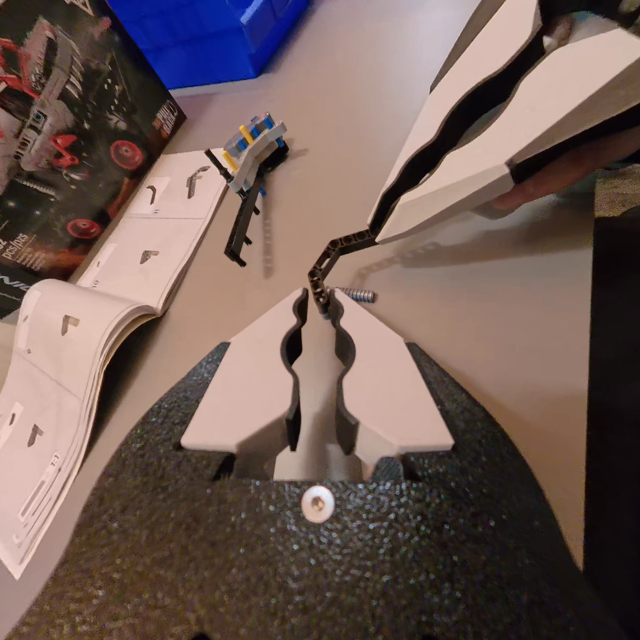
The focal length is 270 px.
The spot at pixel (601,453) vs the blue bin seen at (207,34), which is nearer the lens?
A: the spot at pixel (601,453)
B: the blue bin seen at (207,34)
A: the spot at pixel (601,453)
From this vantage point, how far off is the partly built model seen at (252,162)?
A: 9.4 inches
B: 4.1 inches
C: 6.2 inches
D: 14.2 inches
A: 9.4 inches
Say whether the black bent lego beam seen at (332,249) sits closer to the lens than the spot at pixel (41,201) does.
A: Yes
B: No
A: Yes
